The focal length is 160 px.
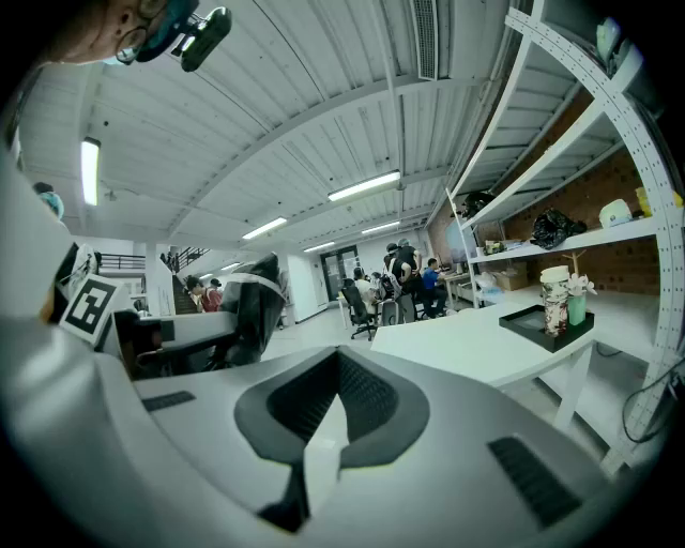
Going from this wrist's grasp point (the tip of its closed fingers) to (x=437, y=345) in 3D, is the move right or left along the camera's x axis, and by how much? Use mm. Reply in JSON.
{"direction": "right", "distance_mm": 386}

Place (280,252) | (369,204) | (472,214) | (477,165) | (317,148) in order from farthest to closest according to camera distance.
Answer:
(280,252) → (369,204) → (317,148) → (472,214) → (477,165)

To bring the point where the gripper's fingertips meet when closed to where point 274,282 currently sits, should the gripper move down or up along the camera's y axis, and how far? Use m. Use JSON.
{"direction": "up", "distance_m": 0.039}

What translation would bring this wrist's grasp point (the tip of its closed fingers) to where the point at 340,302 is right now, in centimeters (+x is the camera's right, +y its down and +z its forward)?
(0.3, 66.7, 342.4)

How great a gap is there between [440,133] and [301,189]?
8.210ft

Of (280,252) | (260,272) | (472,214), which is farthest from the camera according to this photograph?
(280,252)

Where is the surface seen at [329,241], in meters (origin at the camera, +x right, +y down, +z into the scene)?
(-0.388, -0.929, 5.178)

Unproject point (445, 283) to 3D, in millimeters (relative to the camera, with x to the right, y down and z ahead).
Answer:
(2242, 283, 3103)

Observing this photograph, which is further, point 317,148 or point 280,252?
point 280,252

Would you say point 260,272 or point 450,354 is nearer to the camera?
point 260,272

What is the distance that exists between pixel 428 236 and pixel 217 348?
555.4 cm

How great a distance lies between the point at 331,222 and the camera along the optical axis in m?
4.57

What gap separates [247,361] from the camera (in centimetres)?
14.3

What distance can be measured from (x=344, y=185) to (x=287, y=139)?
63.94 inches

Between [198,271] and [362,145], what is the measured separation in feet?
21.99

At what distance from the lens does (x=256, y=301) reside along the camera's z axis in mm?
150

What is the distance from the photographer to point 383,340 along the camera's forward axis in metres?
0.72

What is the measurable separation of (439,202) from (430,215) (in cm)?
87.4

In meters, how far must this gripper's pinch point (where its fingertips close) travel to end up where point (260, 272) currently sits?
0.12

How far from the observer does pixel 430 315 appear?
281.2 cm

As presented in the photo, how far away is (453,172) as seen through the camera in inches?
89.55

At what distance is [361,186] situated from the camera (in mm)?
2379

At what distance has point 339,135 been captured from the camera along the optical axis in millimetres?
1733

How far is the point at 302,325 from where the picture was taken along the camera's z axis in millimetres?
4599

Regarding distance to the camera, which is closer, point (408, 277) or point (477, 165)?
point (477, 165)

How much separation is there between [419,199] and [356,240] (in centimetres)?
220.0

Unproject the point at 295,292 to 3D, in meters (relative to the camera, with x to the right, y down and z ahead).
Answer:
(-1.461, 0.740, 5.096)
